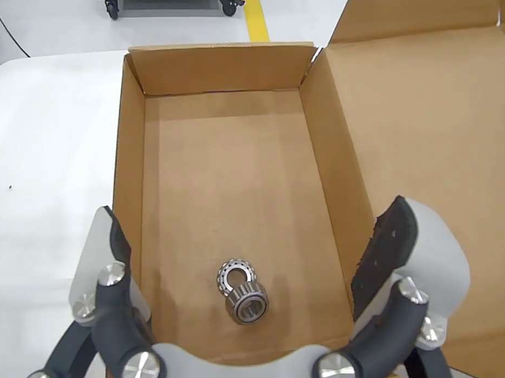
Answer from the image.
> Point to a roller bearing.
(248,303)
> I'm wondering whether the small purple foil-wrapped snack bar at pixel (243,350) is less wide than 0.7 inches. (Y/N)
no small purple foil-wrapped snack bar in view
